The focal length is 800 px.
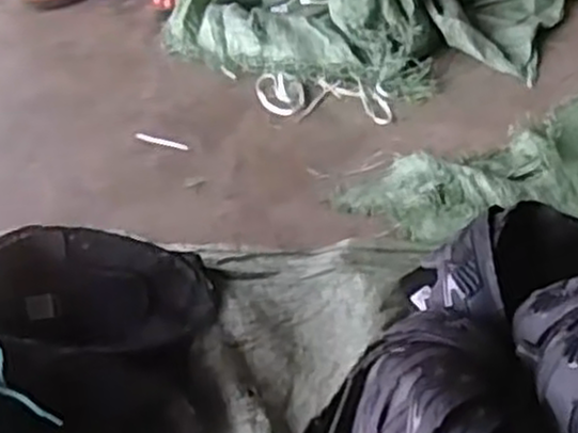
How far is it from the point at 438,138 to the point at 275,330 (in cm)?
45.7

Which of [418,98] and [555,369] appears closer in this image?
[555,369]

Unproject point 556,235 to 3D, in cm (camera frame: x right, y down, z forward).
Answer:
(32.9, 2.4, 96.0)

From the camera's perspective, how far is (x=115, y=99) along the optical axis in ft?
4.97

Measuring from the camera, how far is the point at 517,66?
4.485 feet

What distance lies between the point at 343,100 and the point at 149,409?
2.218 feet

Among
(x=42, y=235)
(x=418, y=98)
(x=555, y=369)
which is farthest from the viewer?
(x=418, y=98)

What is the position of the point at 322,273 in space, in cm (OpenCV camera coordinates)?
(4.6, 7.4, 106.6)

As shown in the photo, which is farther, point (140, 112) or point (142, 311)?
point (140, 112)

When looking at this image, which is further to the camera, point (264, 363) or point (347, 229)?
point (347, 229)

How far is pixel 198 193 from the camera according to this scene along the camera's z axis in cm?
128.8

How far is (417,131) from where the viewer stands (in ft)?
4.30

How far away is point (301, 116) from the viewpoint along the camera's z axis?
4.536ft

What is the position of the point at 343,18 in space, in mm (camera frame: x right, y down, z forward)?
(99, -355, 1421)

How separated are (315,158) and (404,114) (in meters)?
0.18

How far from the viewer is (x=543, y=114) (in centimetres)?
125.5

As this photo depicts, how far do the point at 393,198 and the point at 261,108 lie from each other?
374 millimetres

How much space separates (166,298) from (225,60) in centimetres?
68.7

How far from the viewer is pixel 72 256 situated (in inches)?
36.18

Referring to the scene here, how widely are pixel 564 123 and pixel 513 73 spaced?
0.564 feet

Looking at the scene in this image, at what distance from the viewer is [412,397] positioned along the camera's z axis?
741 mm

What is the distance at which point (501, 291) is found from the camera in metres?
0.88

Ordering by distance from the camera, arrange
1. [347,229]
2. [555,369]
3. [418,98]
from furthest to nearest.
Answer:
1. [418,98]
2. [347,229]
3. [555,369]
